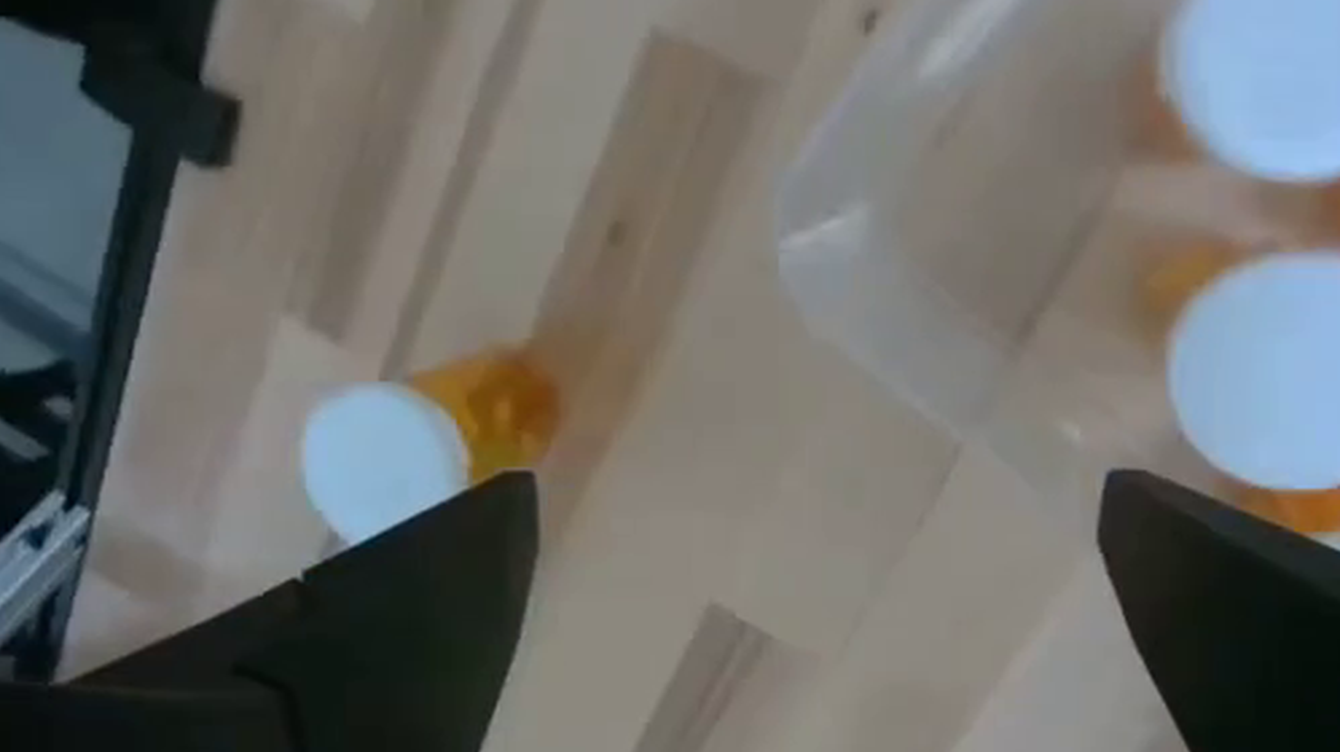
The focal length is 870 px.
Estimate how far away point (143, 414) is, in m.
0.32
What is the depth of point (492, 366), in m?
0.27
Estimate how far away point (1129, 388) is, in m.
0.23
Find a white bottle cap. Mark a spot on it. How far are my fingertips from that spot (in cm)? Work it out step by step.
Where the fingertips would meet: pixel (822, 502), depth ≈ 10.9 cm
White bottle cap: pixel (1311, 345), depth ≈ 15.6 cm
Forward = object depth - fingertip depth = 15.6 - 10.9 = 4.7 cm
Right of the fingertips ≈ 9.3 cm
Down from the fingertips ≈ -2.0 cm
Total distance = √(forward² + right² + down²) = √(4.7² + 9.3² + (-2.0)²) = 10.6 cm
